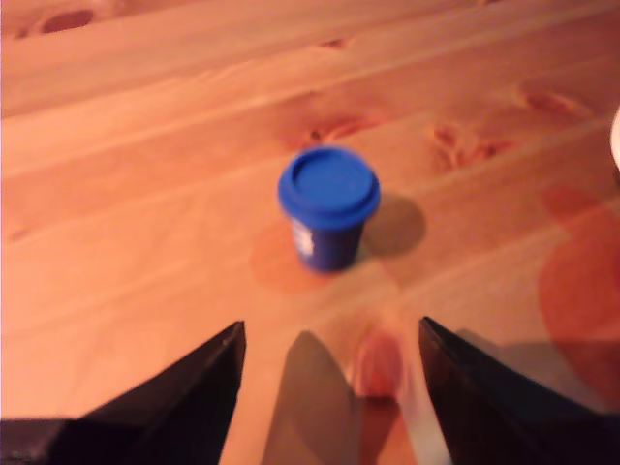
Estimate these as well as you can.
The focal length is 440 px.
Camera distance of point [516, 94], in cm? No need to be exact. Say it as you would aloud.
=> twenty-six centimetres
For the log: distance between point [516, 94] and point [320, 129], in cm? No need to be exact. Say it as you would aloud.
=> twelve centimetres
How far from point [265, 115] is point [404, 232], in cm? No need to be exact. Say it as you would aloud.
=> eleven centimetres
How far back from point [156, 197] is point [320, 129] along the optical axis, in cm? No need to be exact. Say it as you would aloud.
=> three centimetres
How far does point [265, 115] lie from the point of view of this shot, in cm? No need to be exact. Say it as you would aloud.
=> twenty-four centimetres
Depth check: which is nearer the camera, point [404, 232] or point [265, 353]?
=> point [265, 353]
